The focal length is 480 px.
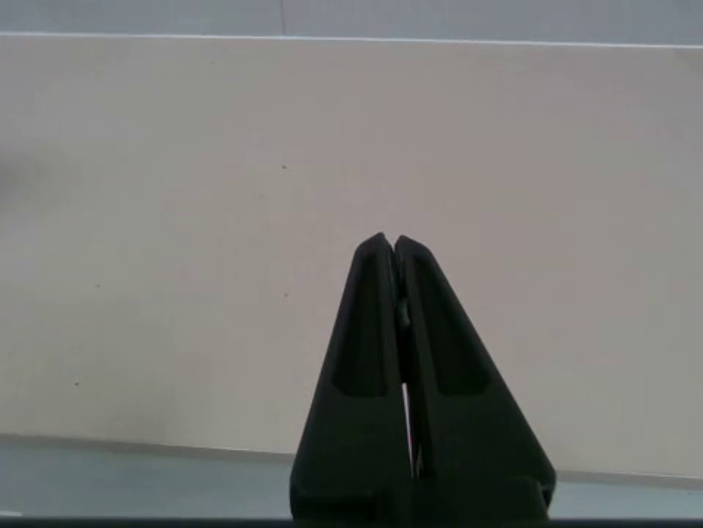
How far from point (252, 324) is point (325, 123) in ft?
0.783

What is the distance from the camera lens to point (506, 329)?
32.2 centimetres

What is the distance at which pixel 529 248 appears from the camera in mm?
368

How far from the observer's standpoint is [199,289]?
13.50 inches

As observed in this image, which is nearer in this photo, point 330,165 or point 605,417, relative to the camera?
point 605,417

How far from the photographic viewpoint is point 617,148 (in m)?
0.450

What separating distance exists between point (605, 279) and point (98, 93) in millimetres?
531

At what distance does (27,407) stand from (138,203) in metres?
0.178

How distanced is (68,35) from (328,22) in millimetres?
340

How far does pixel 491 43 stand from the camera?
1.944ft

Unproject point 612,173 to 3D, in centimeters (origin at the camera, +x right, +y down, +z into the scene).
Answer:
(23.6, -8.1, 42.5)

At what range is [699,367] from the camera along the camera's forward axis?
30.6cm

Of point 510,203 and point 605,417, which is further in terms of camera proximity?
point 510,203

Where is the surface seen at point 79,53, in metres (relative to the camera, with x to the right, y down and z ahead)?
(-0.333, -0.258, 0.588)

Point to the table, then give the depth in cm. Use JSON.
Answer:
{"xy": [113, 176], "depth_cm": 42.6}

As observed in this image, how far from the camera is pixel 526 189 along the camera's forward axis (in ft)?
1.353

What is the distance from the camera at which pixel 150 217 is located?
39.0cm
